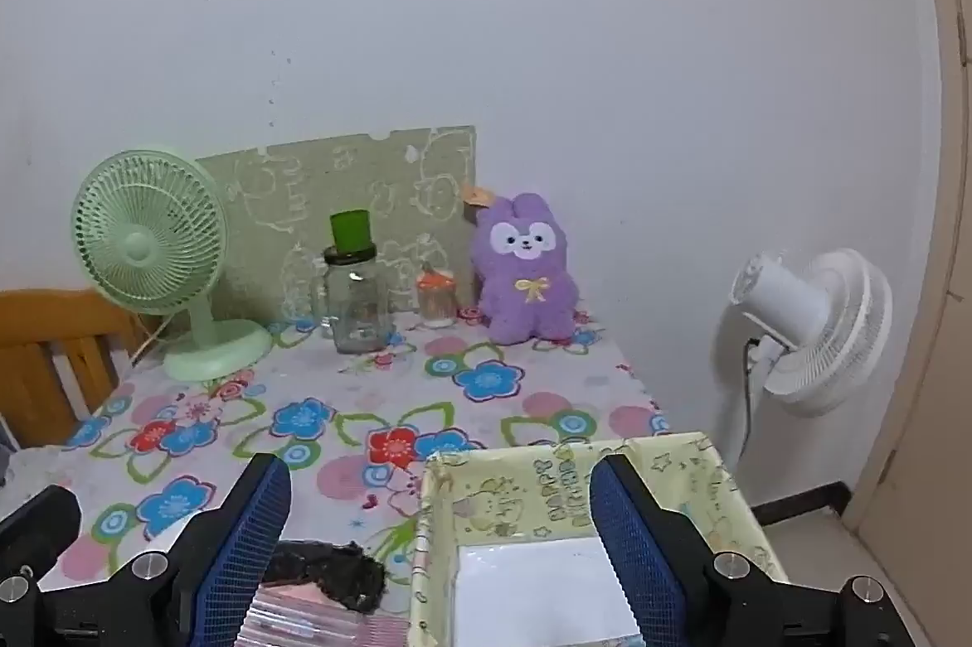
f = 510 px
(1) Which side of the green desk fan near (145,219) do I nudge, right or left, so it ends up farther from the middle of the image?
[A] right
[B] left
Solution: A
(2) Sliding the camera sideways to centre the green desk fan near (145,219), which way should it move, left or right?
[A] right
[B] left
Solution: B
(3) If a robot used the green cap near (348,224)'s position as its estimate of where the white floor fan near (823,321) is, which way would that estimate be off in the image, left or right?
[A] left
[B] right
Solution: A
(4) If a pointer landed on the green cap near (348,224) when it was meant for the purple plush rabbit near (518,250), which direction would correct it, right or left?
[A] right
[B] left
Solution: A
